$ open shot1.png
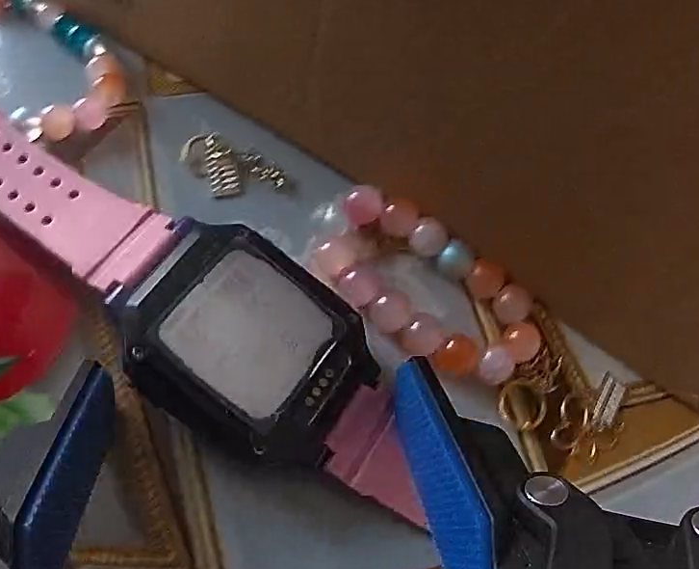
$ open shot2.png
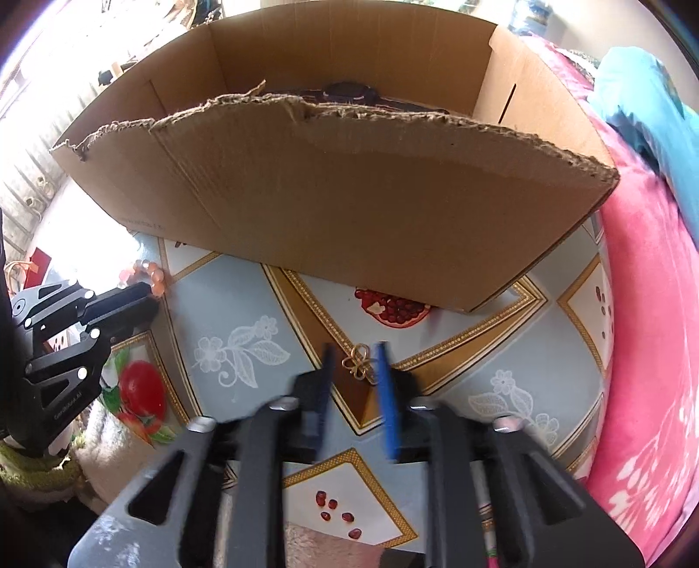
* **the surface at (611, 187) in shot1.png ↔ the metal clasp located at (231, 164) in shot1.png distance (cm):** 8
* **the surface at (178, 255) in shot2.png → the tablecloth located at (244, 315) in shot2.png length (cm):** 7
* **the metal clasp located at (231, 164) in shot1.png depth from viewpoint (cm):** 13
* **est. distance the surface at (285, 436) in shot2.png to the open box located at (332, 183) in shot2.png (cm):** 8
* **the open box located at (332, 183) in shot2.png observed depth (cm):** 7
